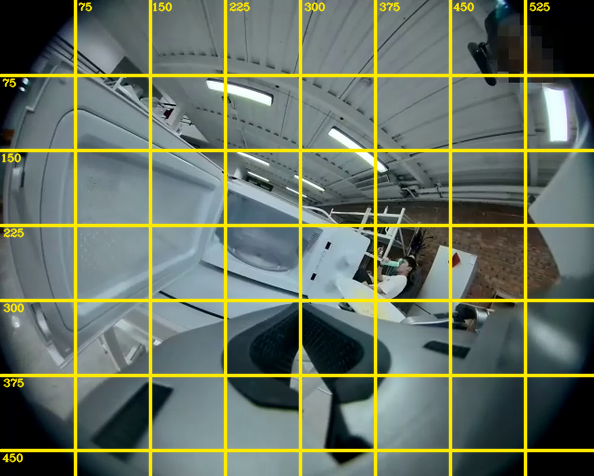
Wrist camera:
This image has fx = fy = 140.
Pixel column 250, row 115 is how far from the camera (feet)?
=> 8.1 ft
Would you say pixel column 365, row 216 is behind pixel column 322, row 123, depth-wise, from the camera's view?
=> yes
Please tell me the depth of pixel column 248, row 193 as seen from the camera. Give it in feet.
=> 1.1 ft
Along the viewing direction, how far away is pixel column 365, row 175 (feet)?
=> 10.1 ft
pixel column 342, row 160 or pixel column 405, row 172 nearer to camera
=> pixel column 405, row 172
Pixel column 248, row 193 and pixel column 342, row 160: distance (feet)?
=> 11.4 ft
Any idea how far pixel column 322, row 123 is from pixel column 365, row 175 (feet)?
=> 5.4 ft
